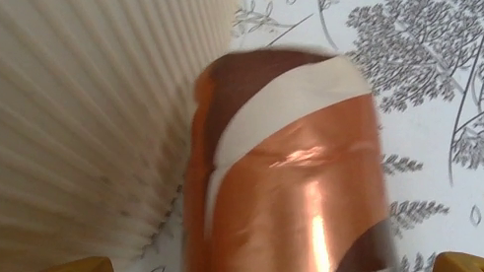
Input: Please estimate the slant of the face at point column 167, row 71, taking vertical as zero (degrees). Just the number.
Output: 1
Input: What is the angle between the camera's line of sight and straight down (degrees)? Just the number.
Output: 24
